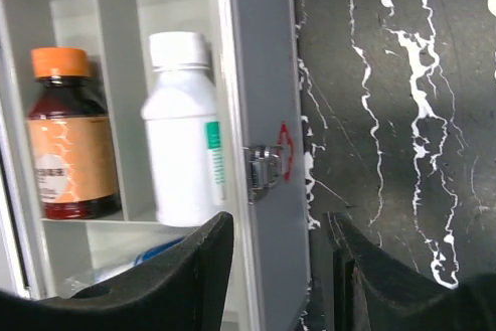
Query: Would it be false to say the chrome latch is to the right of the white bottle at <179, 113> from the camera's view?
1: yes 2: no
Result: 2: no
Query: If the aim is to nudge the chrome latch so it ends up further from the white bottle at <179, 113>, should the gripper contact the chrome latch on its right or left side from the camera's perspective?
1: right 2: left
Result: 2: left
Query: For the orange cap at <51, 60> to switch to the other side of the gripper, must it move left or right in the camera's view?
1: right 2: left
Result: 1: right
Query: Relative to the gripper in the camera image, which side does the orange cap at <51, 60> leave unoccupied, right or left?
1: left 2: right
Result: 2: right
